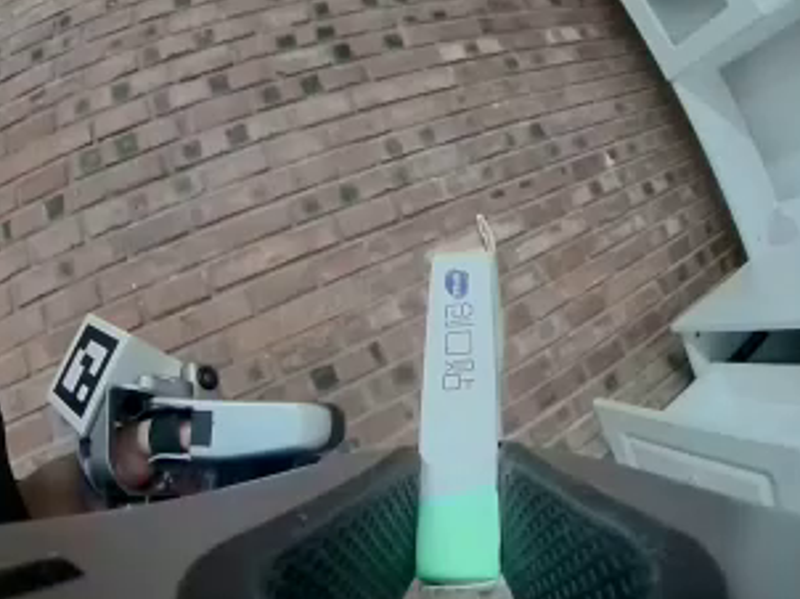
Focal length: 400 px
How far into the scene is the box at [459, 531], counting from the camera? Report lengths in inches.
3.8 in
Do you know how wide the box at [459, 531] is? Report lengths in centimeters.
2.2 cm
